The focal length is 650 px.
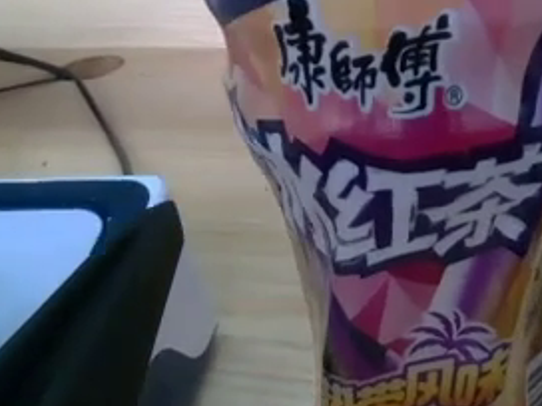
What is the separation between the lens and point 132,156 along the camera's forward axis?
0.374 metres

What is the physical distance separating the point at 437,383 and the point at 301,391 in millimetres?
111

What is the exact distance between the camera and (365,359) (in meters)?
0.108

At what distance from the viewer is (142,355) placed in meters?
0.105

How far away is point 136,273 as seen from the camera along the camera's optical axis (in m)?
0.105

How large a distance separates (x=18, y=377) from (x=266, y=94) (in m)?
0.047

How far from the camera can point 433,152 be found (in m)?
0.080

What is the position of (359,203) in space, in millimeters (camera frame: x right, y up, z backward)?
(12, 0, -88)

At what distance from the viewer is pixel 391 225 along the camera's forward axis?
89mm

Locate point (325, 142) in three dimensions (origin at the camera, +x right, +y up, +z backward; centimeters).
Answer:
(0.7, 0.8, -8.4)

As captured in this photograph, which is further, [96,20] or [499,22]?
[96,20]

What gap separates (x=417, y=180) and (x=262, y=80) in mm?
24

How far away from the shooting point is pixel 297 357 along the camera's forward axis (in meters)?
0.227

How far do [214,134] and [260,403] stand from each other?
19.6 centimetres

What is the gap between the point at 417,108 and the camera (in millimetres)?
77

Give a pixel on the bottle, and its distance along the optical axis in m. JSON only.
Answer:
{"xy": [423, 227], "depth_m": 0.088}

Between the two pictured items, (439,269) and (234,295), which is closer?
(439,269)

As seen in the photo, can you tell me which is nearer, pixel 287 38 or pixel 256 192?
pixel 287 38
